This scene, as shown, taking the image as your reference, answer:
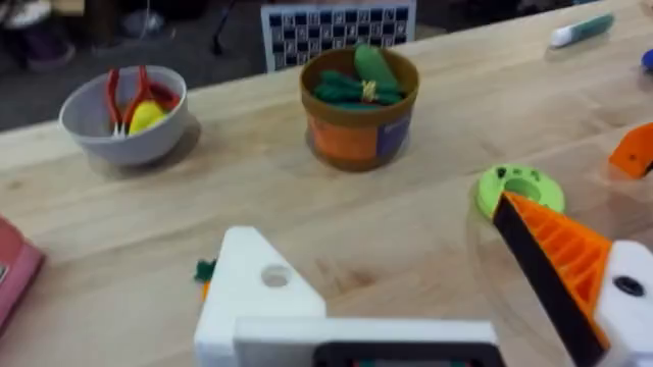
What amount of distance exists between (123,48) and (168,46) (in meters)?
0.335

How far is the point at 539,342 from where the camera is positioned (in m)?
0.324

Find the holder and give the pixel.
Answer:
[255,296]

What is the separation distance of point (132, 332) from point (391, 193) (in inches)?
12.02

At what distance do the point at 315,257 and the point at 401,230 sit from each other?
0.323 ft

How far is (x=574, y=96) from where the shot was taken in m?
0.552

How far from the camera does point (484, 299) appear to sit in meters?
0.352

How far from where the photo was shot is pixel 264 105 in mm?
571

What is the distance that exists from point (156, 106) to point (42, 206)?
184 millimetres

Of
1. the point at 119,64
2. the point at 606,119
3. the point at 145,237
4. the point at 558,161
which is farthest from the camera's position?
the point at 119,64

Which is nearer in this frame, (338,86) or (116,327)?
(116,327)

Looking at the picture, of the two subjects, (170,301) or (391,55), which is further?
(391,55)

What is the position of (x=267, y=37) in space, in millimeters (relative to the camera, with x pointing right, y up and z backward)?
(-234, 633, -1566)

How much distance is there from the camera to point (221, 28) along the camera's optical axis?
2714mm

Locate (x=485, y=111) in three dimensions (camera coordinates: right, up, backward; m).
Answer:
(0.234, 0.110, -0.538)

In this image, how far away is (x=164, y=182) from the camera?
0.473 metres

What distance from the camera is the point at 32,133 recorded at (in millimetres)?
551

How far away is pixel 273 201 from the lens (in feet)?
1.461
